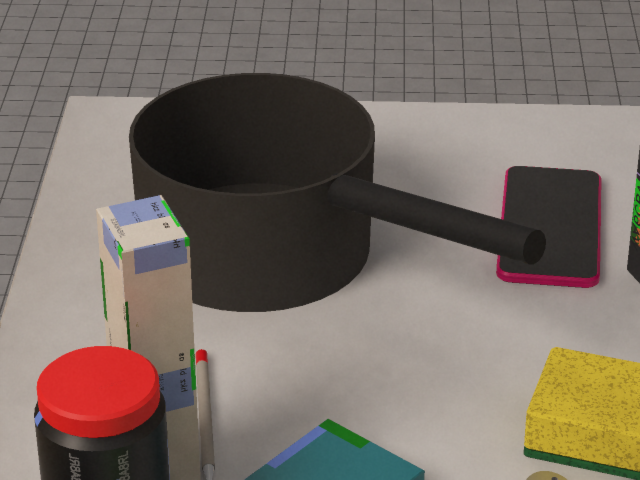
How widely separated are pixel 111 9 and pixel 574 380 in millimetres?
2682

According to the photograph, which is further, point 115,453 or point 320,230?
point 320,230

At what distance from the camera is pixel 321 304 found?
1310mm

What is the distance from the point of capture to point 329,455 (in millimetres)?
1131

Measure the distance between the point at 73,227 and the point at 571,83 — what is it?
7.252 ft

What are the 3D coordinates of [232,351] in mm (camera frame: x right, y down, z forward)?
(-58, 74, 1265)

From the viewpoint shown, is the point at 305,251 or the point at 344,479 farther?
the point at 305,251

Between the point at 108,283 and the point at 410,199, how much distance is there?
0.234 meters

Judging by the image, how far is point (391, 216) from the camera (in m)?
1.230

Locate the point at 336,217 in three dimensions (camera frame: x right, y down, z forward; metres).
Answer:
(0.011, -0.015, 1.286)

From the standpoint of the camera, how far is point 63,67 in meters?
3.544

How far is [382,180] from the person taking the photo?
4.744 feet

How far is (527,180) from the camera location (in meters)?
1.430

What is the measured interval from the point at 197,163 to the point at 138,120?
9.0 cm

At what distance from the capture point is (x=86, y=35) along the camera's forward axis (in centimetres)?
365.3

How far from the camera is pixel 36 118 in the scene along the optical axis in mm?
3384

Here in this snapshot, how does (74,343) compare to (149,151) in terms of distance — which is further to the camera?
(149,151)
